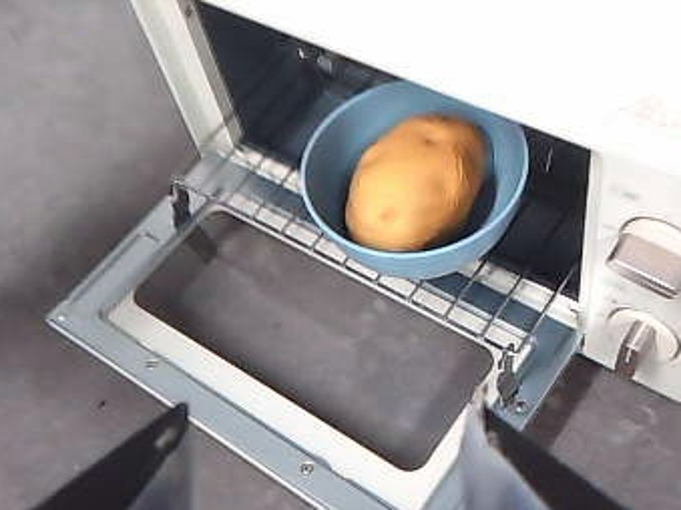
Q: The potato: how wide in centimetres? Roughly is fine. Spell it out.
A: six centimetres
Q: How far is it from the blue bowl at pixel [346, 133] over to the potato at pixel [418, 179] in centimetres? Roughly is fine. Spell it out.
A: seven centimetres
